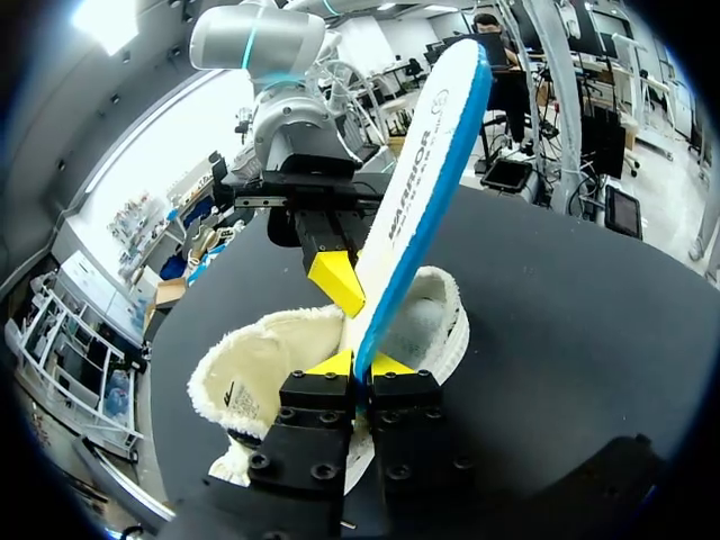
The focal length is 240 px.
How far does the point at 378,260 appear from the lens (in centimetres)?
11.2

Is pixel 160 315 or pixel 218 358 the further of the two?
pixel 160 315

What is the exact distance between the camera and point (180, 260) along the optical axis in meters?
3.221

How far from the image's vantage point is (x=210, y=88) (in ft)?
9.095

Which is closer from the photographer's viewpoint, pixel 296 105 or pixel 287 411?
pixel 287 411

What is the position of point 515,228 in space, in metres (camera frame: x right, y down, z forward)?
(0.165, -0.038, 0.216)

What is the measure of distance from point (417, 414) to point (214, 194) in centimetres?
384.5

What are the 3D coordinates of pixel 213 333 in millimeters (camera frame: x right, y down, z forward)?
(-247, 115, 327)

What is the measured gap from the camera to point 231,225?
120.3cm

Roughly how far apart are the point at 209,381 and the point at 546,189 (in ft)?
4.374

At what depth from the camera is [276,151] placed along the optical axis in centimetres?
19.3

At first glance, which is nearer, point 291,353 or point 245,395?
point 245,395

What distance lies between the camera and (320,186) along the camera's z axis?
174 mm

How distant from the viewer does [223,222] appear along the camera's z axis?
1.161 meters

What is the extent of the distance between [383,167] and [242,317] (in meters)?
1.701

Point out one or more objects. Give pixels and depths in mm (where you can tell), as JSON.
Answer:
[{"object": "insole", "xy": [423, 190]}, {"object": "shoe", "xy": [264, 367], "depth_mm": 124}]

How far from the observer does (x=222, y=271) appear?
0.461 metres

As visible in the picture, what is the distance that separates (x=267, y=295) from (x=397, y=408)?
0.972 feet
